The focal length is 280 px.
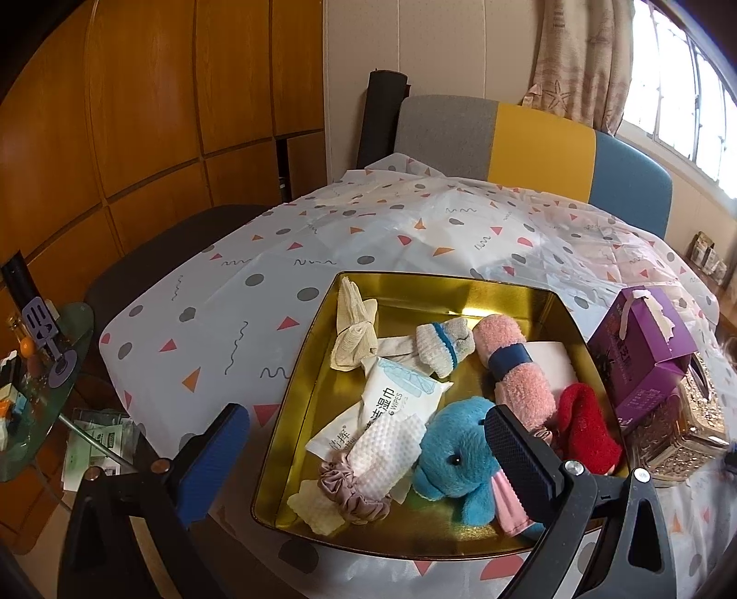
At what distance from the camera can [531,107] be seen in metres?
0.753

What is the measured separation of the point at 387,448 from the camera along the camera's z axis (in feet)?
0.578

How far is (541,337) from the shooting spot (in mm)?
315

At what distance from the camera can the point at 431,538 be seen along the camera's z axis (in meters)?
0.160

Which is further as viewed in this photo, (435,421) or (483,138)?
(483,138)

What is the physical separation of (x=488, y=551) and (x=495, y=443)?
14.0 centimetres

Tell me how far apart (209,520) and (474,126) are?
118.8 centimetres

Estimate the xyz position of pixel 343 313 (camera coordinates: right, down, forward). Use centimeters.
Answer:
(-2.5, -0.9, 30.5)

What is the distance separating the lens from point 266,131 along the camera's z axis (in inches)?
37.30

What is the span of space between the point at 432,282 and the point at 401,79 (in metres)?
1.160

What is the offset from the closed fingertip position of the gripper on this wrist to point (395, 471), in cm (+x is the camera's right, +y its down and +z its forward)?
(2.0, 6.5, 3.8)

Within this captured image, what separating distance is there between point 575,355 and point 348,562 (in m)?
0.293

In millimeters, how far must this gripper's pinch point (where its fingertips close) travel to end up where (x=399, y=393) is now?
93

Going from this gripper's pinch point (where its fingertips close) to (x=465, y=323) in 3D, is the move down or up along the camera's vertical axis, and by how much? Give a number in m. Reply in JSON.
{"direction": "up", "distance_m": 0.033}

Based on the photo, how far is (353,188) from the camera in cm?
82.1

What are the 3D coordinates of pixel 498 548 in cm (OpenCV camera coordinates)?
(10.1, 17.2, 14.5)

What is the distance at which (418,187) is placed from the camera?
73.7cm

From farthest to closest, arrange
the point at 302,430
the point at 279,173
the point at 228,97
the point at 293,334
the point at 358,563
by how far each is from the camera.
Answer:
the point at 279,173 → the point at 228,97 → the point at 293,334 → the point at 302,430 → the point at 358,563

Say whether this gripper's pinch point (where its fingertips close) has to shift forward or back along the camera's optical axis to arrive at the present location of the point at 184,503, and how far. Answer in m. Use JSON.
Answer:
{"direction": "back", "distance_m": 0.077}

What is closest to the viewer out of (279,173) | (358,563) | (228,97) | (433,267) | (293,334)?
(358,563)

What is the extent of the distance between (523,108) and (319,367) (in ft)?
3.590

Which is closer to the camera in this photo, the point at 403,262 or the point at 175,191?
the point at 403,262

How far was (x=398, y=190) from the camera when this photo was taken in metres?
0.722

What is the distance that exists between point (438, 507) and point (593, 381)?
189 mm

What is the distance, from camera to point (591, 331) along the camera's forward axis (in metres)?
0.329

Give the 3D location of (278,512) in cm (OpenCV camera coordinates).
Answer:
(-6.6, 14.5, 17.2)

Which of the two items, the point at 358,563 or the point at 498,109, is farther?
the point at 498,109
